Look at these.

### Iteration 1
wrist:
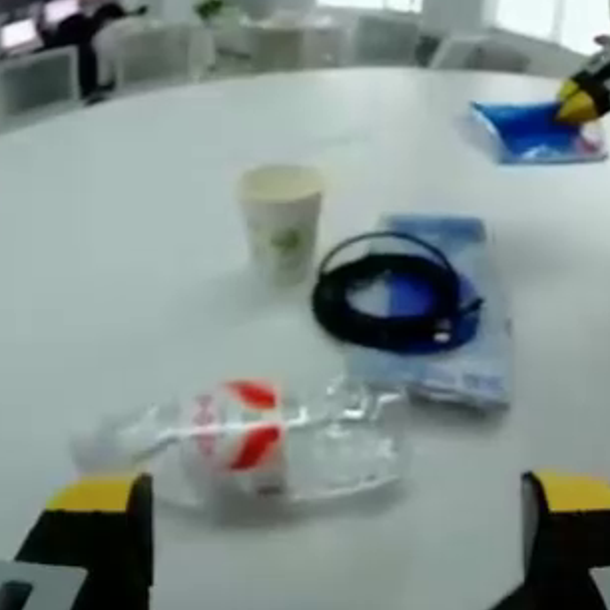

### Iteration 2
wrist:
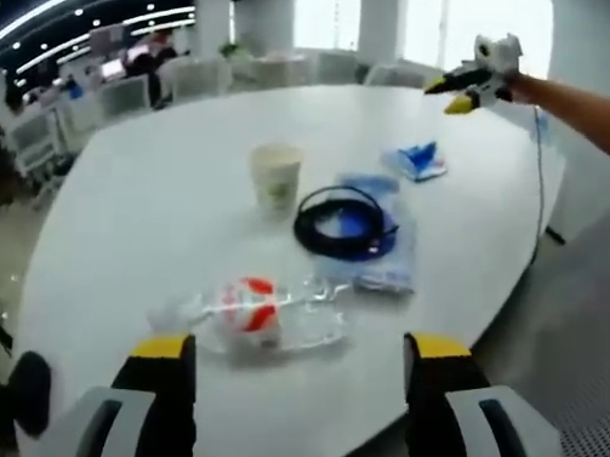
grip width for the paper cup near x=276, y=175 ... 0.06m
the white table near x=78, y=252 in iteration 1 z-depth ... 0.37m
